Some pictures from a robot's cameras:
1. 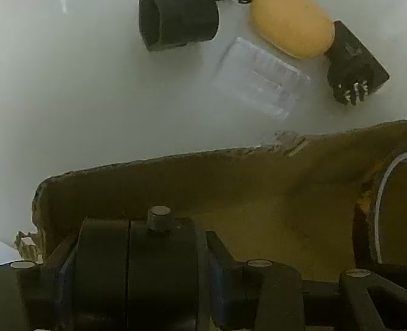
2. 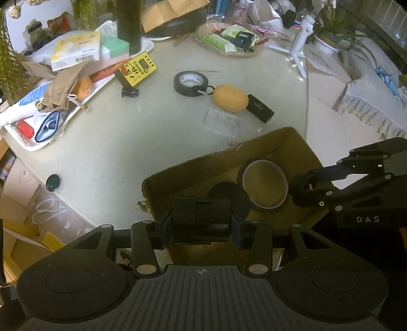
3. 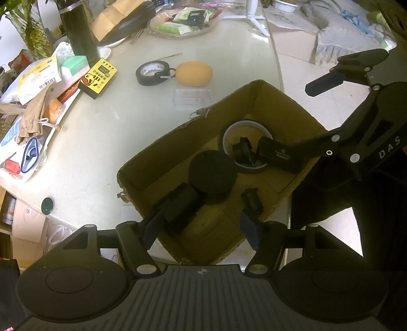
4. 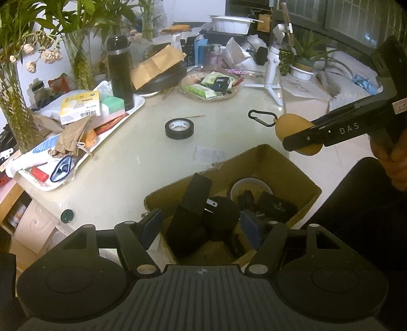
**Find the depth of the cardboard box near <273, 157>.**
The cardboard box near <273, 157> sits about 31.9 cm away.

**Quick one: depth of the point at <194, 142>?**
44.6 cm.

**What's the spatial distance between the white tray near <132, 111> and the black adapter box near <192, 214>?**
44.0 cm

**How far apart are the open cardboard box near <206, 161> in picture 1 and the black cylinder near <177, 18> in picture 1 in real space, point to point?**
~13.1 cm

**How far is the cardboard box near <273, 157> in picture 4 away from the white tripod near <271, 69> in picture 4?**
About 48.6 cm, straight-line.

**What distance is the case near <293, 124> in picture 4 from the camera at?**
Its depth is about 21.6 cm.

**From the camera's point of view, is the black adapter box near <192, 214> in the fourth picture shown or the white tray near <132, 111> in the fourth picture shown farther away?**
That's the white tray.

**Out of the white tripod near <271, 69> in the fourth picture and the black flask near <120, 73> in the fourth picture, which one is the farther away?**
The white tripod is farther.

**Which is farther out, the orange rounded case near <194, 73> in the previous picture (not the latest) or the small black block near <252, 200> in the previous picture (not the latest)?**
The more distant is the orange rounded case.

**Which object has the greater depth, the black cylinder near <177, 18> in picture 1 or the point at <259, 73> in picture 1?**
The more distant is the point at <259, 73> in picture 1.

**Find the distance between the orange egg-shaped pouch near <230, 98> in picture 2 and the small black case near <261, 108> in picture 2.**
Straight line: 7.4 cm.

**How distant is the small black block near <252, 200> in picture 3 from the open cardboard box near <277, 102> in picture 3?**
14.2 cm or so.

